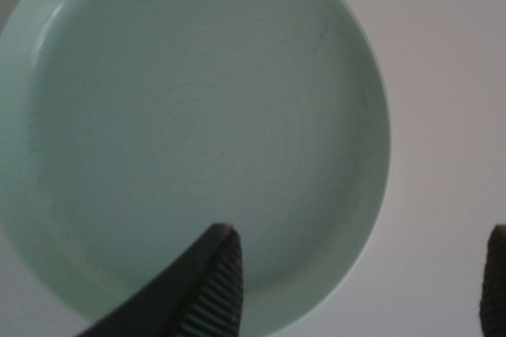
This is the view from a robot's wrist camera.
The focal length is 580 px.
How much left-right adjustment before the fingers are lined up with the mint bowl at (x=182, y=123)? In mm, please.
left by 77 millimeters
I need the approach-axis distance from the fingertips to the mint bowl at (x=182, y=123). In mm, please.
159 millimeters
